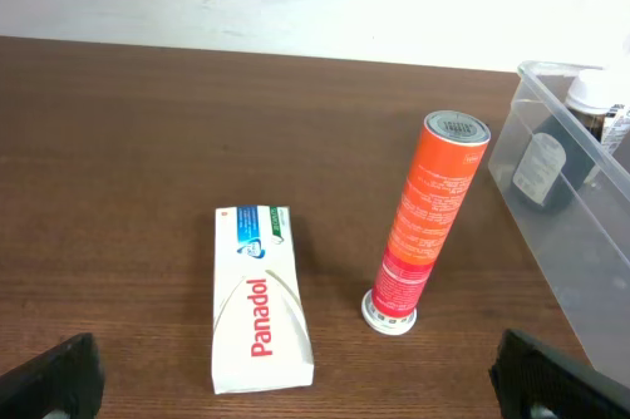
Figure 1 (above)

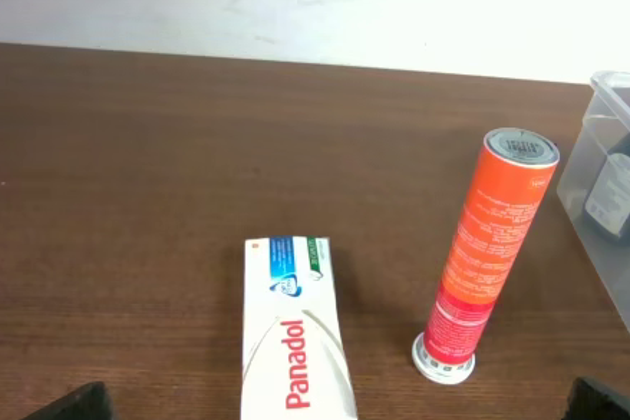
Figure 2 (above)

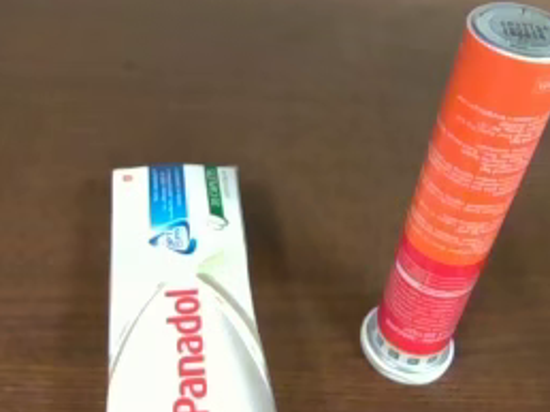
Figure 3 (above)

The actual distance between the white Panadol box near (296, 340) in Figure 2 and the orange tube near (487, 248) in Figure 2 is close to 10.1 cm.
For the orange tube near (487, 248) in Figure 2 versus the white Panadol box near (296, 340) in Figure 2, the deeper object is the white Panadol box.
